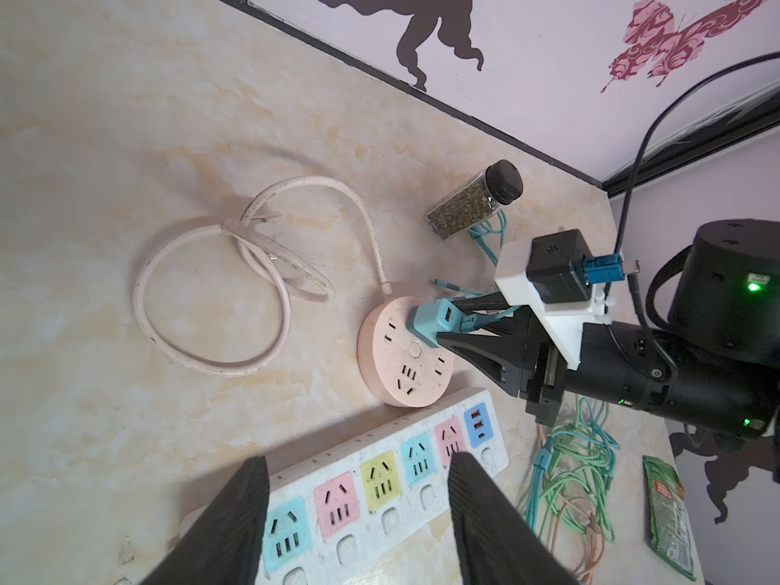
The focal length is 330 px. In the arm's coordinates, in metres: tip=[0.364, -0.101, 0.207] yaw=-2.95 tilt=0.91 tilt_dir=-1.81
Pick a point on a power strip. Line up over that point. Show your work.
Power strip: at (362, 495)
Going straight down, the gripper lands at: (232, 435)
Gap right in the picture ≈ 0.100 m
Gap up in the picture ≈ -0.043 m
Picture right, in the arm's axes = (cos(yaw), sin(yaw)) = (cos(-2.95), sin(-2.95)) = (-0.982, -0.190)
Picture up, in the arm's axes = (-sin(yaw), cos(yaw)) = (0.190, -0.982)
Move = gap right * picture right + gap up * picture up = 0.100 * (-0.982, -0.190) + (-0.043) * (0.190, -0.982) = (-0.106, 0.023) m
New position = tip + move = (0.364, -0.101) + (-0.106, 0.023) = (0.258, -0.078) m
Length of the move = sqrt((-0.106)^2 + 0.023^2) = 0.108 m
Lined up already (within 0.02 m)? 0.108 >= 0.02, so no
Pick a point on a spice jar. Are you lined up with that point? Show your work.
Spice jar: at (495, 185)
Going straight down, the gripper lands at: (232, 435)
Gap right in the picture ≈ 0.215 m
Gap up in the picture ≈ 0.218 m
Picture right, in the arm's axes = (cos(yaw), sin(yaw)) = (cos(-2.95), sin(-2.95)) = (-0.982, -0.190)
Picture up, in the arm's axes = (-sin(yaw), cos(yaw)) = (0.190, -0.982)
Move = gap right * picture right + gap up * picture up = 0.215 * (-0.982, -0.190) + 0.218 * (0.190, -0.982) = (-0.170, -0.255) m
New position = tip + move = (0.364, -0.101) + (-0.170, -0.255) = (0.194, -0.356) m
Length of the move = sqrt((-0.170)^2 + (-0.255)^2) = 0.306 m
Lined up (within 0.02 m)? 0.306 >= 0.02, so no
